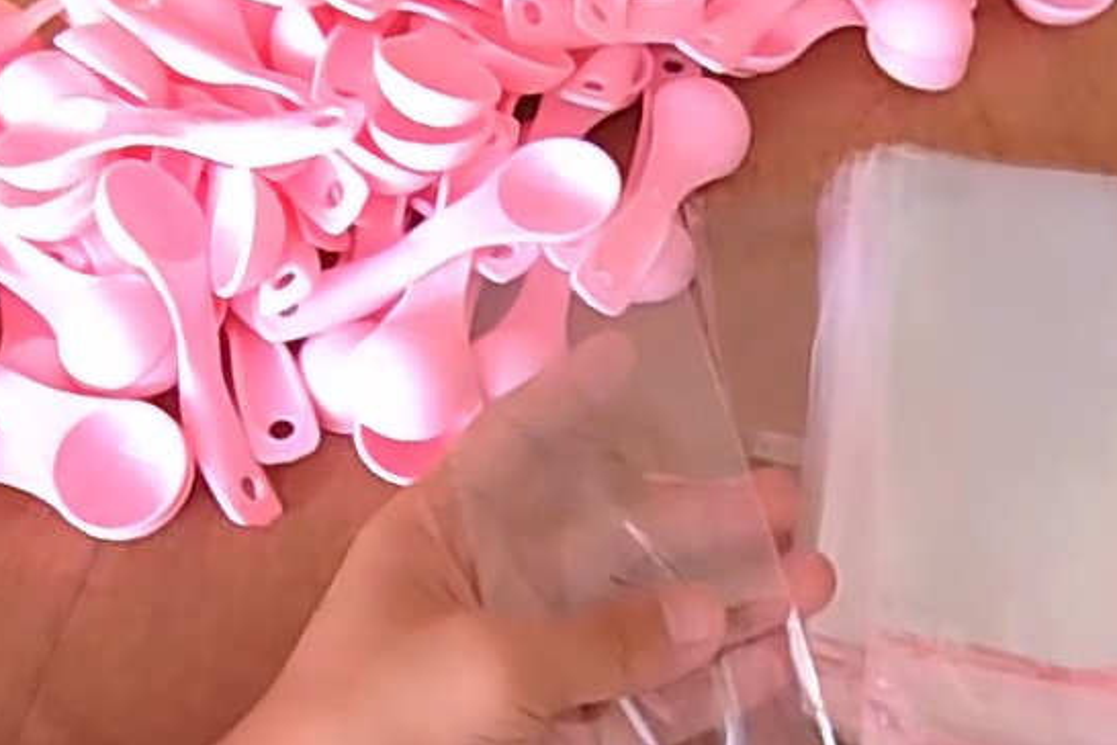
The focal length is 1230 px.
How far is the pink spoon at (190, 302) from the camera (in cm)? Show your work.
Opposite edges: (126, 159), (273, 519)
Real size across the line of sight ≈ 11.3 cm
Size in pixels = sqrt((273 - 126)^2 + (519 - 159)^2) = 389 px
Depth = focal length * real size / size in pixels = 1230 * 11.3 / 389 = 35.7 cm
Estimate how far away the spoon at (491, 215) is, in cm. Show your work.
Opposite edges: (258, 320), (622, 186)
Real size across the line of sight ≈ 11.7 cm
Size in pixels = sqrt((622 - 258)^2 + (320 - 186)^2) = 388 px
Depth = focal length * real size / size in pixels = 1230 * 11.7 / 388 = 37.1 cm
